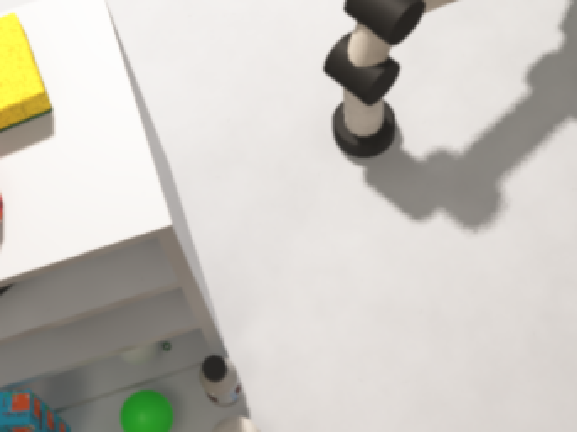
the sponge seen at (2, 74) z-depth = 111.3 centimeters
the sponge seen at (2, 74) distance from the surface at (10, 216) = 14.3 centimeters
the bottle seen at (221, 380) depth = 138.9 centimeters
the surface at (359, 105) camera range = 148.3 centimeters
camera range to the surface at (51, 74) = 115.6 centimeters
